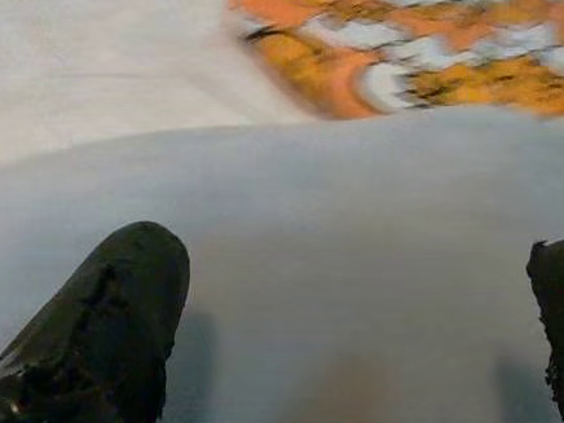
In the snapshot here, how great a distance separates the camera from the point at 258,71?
1.895 ft

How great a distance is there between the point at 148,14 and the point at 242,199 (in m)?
0.593

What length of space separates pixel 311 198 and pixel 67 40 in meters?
0.534

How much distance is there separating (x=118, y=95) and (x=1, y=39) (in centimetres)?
17.1

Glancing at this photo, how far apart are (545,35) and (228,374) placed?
808mm

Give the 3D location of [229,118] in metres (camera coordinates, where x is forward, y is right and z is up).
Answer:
(0.499, -0.049, 0.087)

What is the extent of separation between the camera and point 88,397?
0.065m

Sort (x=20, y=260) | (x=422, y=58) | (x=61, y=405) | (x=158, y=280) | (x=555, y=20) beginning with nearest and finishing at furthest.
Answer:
(x=61, y=405) < (x=158, y=280) < (x=20, y=260) < (x=422, y=58) < (x=555, y=20)

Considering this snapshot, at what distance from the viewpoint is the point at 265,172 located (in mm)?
174

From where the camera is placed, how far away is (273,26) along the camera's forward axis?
62.4 cm

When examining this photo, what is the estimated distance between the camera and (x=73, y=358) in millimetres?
64

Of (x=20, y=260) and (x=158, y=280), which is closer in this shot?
(x=158, y=280)

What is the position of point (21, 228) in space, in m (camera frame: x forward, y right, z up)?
(0.149, -0.071, -0.005)

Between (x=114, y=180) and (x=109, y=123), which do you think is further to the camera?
(x=109, y=123)

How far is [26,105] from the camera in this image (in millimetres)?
486

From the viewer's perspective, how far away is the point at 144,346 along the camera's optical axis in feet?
0.255

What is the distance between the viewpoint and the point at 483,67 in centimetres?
61.3

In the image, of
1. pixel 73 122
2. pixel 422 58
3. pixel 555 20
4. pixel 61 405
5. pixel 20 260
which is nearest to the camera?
pixel 61 405

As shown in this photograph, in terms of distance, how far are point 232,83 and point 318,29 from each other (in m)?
0.158

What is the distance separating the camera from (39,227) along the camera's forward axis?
0.148m

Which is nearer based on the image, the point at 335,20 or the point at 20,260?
the point at 20,260

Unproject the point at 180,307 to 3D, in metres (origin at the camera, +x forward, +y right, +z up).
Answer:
(0.096, -0.018, -0.017)

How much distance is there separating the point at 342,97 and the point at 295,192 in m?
0.354
